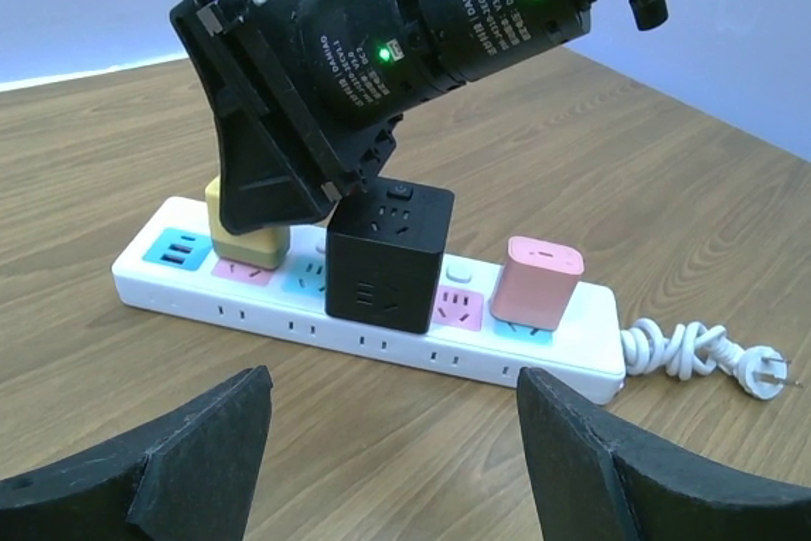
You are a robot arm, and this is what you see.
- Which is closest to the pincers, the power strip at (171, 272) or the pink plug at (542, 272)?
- The pink plug.
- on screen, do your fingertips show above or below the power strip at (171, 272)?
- Below.
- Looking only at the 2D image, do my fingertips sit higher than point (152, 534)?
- Yes.
